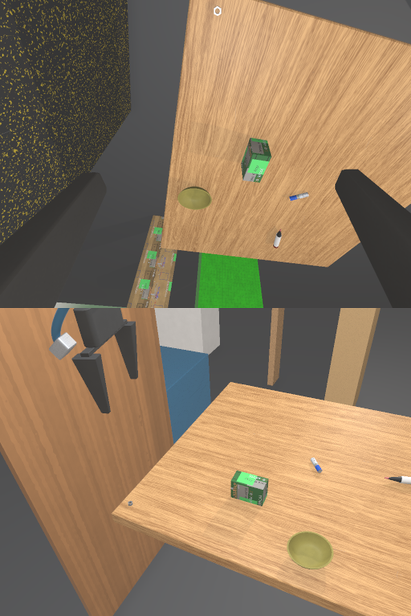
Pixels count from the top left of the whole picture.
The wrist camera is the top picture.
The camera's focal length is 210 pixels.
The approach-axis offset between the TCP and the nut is 0.26 m.
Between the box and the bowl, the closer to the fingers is the box.
